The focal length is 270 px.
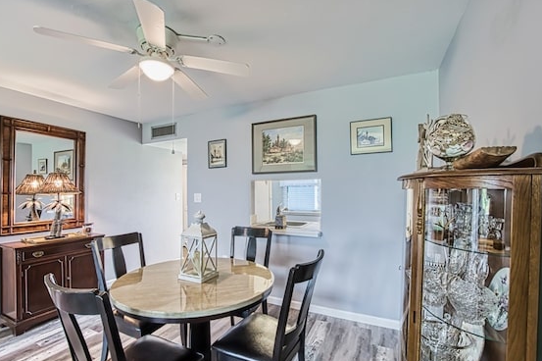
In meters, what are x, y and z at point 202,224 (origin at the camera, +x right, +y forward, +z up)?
(-0.44, 1.72, -0.28)

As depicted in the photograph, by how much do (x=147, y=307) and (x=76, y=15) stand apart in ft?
5.92

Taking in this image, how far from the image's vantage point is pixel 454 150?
3.60 feet

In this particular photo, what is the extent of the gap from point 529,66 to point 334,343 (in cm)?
235

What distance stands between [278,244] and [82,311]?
234cm

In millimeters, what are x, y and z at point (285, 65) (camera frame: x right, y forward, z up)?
(128, 2424, 1008)

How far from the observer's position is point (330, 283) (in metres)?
2.92

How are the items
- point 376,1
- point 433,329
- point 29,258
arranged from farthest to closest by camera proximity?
point 29,258, point 376,1, point 433,329

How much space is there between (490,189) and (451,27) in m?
1.45

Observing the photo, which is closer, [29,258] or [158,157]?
[29,258]

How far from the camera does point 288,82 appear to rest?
9.26ft

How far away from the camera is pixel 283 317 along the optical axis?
1.34 metres

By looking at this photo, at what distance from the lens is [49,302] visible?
2.73 meters

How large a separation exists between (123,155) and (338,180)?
319 centimetres

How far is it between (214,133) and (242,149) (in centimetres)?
53

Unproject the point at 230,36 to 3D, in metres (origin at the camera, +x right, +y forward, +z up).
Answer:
(-0.29, 1.96, 1.01)

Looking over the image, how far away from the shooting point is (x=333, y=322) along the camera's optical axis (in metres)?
2.77

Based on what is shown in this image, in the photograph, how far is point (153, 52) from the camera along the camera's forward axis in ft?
5.55

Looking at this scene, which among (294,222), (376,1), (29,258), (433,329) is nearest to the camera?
(433,329)

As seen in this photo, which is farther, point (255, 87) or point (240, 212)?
point (240, 212)

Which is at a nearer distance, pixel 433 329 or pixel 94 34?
pixel 433 329

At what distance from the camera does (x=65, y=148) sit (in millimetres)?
3367

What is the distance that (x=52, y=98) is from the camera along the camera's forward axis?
3196mm
